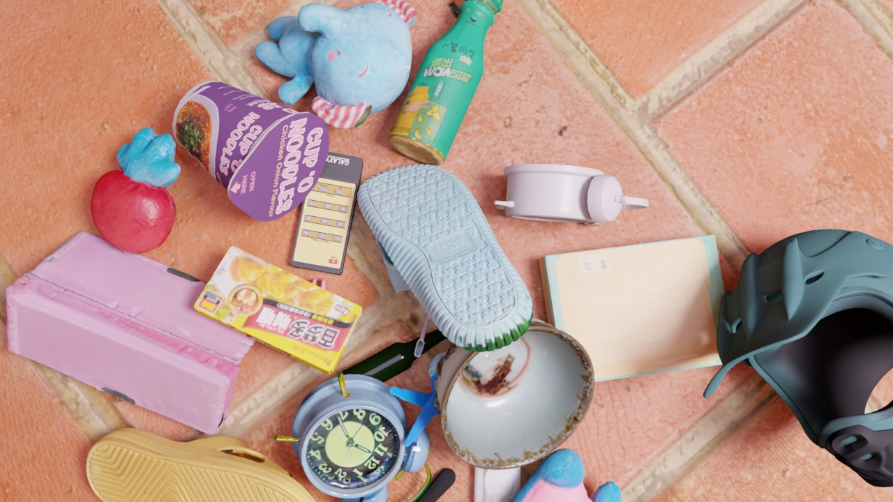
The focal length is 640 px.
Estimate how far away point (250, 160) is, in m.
0.59
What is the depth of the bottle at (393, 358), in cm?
68.4
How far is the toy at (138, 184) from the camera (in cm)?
66.9
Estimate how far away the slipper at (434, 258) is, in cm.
64.5
